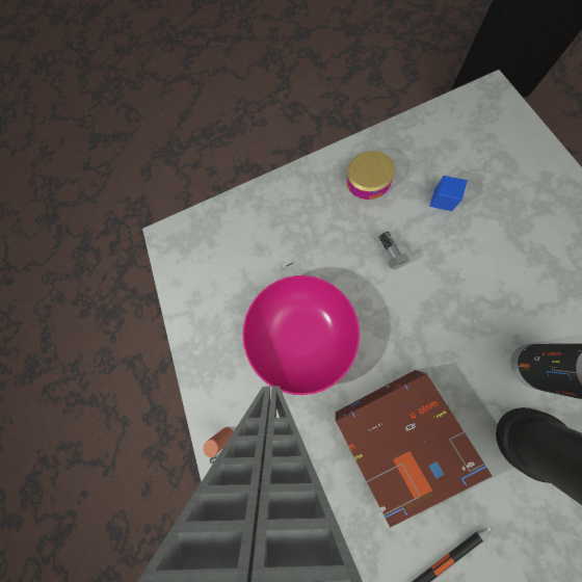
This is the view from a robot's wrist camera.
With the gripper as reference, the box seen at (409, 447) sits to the right.
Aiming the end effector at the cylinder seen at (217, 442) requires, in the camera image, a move down.
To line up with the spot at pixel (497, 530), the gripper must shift right.
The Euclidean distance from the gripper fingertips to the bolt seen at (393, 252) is 35.6 centimeters.
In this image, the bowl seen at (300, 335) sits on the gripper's right.
